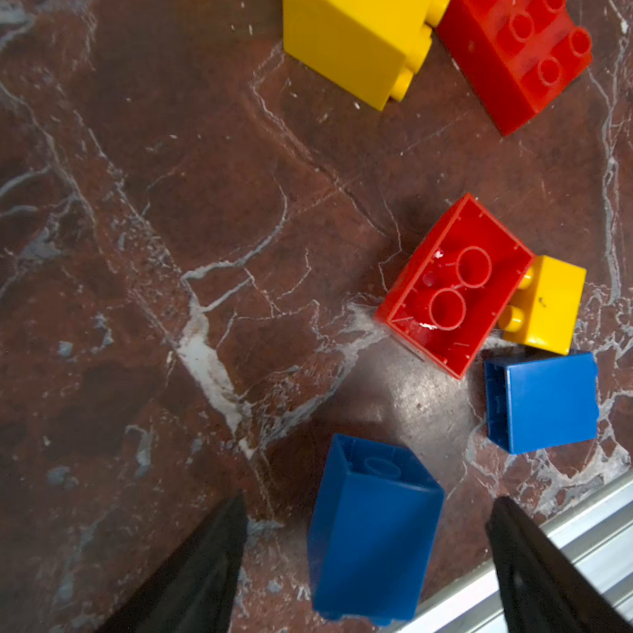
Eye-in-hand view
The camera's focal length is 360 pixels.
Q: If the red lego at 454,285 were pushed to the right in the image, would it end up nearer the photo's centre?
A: no
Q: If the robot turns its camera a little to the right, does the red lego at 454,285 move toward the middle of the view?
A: yes
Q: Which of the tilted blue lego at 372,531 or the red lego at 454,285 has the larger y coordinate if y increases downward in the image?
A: the tilted blue lego
